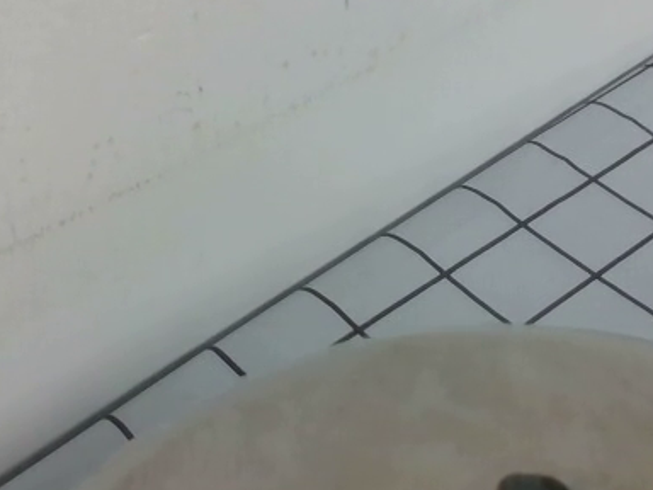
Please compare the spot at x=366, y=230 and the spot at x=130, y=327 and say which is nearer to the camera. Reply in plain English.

The nearer to the camera, of the spot at x=366, y=230 and the spot at x=130, y=327, is the spot at x=130, y=327.

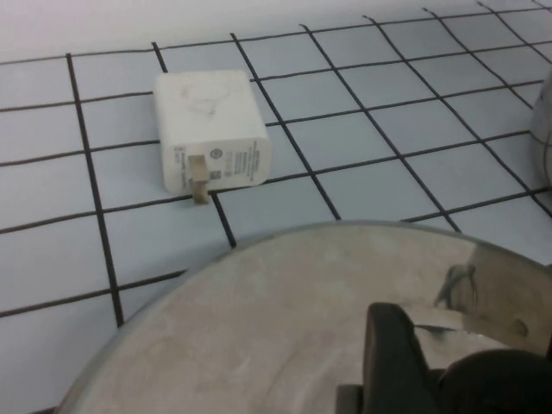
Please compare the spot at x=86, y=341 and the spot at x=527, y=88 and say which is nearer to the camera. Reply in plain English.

The nearer to the camera, of the spot at x=86, y=341 and the spot at x=527, y=88, is the spot at x=86, y=341.

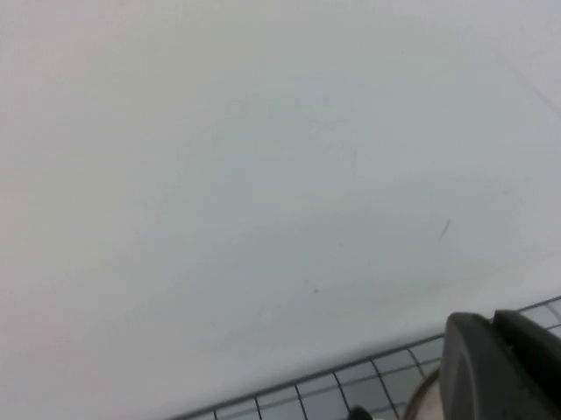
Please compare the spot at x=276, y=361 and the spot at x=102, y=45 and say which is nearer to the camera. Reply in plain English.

The nearer to the camera, of the spot at x=276, y=361 and the spot at x=102, y=45, is the spot at x=102, y=45.

